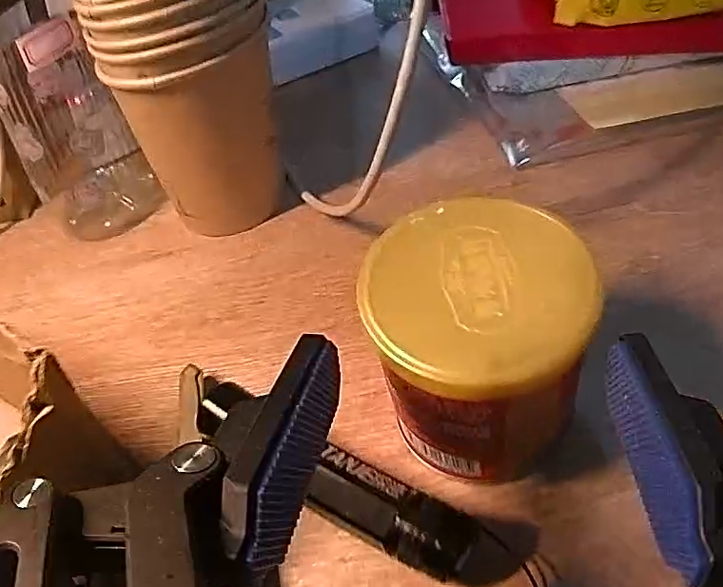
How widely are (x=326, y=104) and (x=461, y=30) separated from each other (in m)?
0.083

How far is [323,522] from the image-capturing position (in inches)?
6.45

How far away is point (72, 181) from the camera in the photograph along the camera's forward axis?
0.234 metres

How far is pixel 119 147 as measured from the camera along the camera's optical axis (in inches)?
9.37

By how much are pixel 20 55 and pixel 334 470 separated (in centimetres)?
18.4

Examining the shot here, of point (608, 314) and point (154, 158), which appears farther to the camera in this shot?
point (154, 158)

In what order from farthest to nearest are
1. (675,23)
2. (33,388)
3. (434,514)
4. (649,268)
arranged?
(675,23) > (649,268) > (434,514) > (33,388)

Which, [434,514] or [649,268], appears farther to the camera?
[649,268]

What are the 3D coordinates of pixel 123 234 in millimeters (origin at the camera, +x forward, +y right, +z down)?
(261, -113, -23)

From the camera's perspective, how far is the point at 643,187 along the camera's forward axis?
22.5cm

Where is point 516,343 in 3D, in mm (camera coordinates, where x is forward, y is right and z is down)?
(121, 32, 11)

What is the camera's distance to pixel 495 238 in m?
0.139

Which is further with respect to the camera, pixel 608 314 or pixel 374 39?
pixel 374 39

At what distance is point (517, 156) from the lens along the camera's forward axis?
250 mm

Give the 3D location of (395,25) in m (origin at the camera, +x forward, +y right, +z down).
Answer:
(0.358, 0.018, -0.175)

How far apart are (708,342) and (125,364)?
20.9 cm

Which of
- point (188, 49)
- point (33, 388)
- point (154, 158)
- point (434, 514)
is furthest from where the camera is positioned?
point (154, 158)

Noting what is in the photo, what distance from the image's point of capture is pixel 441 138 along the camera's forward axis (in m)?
0.269

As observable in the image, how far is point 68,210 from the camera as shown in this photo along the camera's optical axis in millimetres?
247

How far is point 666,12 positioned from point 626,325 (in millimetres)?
172

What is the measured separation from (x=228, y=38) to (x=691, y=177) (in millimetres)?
198

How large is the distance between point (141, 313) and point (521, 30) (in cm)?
21.7

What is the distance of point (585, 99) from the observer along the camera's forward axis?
260 millimetres
